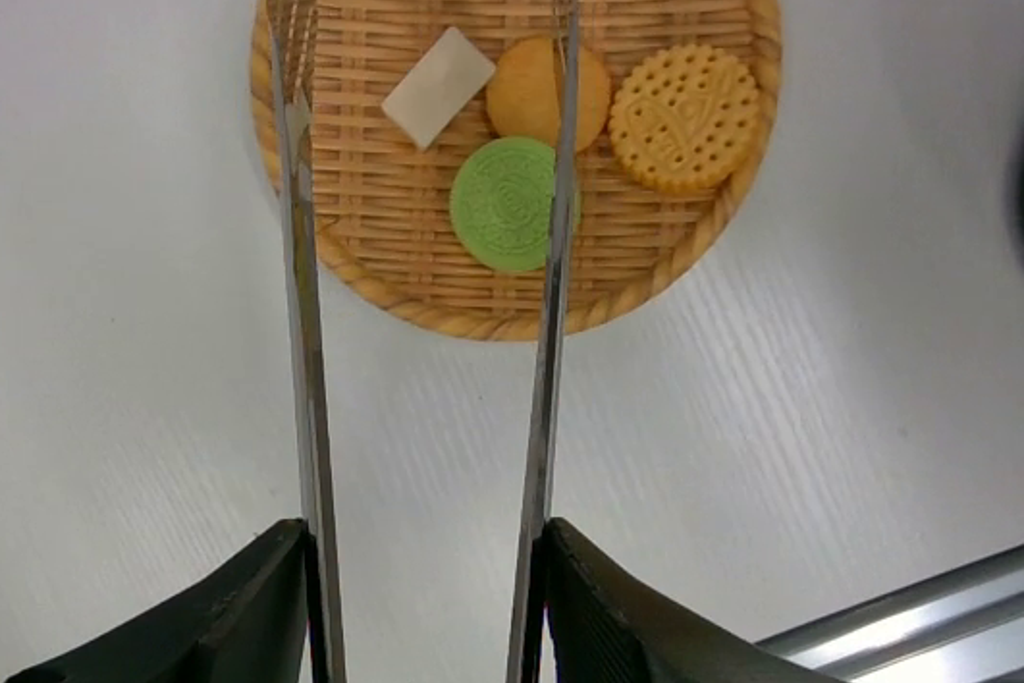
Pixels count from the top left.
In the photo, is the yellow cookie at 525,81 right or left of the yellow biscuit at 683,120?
Left.

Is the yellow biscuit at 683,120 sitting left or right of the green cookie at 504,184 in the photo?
Right.

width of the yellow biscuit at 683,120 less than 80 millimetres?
Yes.

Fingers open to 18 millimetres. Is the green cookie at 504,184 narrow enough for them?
No.

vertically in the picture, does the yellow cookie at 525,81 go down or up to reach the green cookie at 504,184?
Down.

